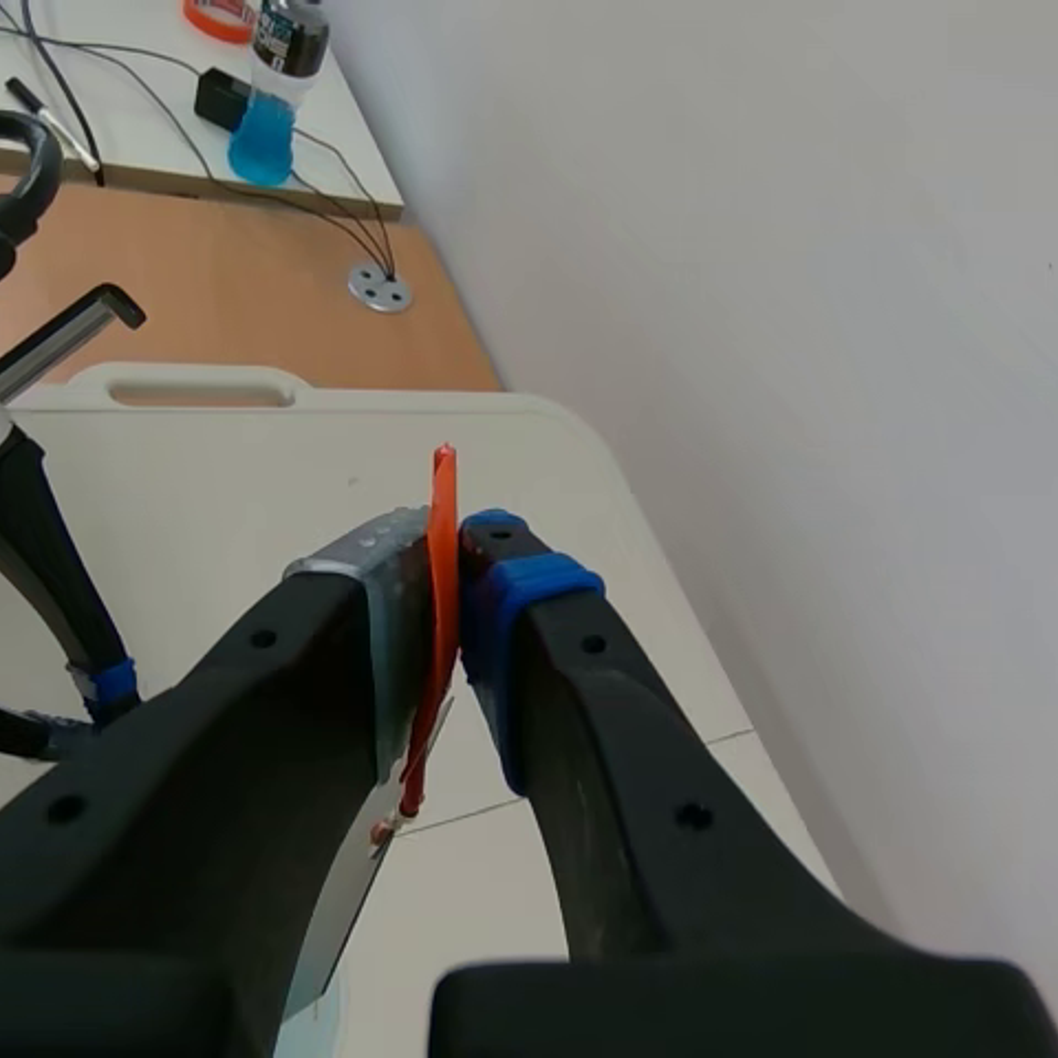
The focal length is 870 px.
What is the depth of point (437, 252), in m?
1.03
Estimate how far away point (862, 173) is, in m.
0.58
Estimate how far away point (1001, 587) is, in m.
0.54
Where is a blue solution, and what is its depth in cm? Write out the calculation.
Location: (263, 159)
Endpoints: (254, 183), (275, 98)
Apparent size = √((275 - 254)² + (183 - 98)²) = 88 px
True size ≈ 9.2 cm
Distance = focal length × true size / apparent size = 870 × 9.2 / 88 = 91.0 cm
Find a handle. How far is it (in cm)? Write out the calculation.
Location: (100, 386)
Endpoints: (62, 385), (307, 385)
Apparent size = 307 - 62 = 245 px
True size ≈ 13.5 cm
Distance = focal length × true size / apparent size = 870 × 13.5 / 245 = 47.9 cm
